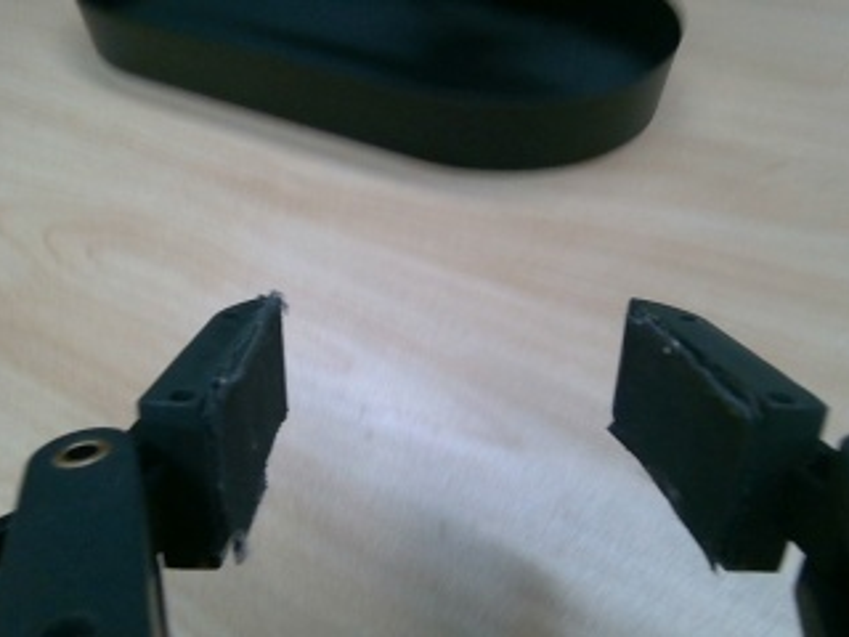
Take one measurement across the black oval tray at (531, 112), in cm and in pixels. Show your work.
Actual span: about 20.5 cm
Opposite edges: (171, 83), (661, 83)
Span in the image = 661 - 171 = 490 px
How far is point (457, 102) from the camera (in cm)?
19.8
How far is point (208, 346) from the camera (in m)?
0.082
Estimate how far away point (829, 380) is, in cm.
15.5
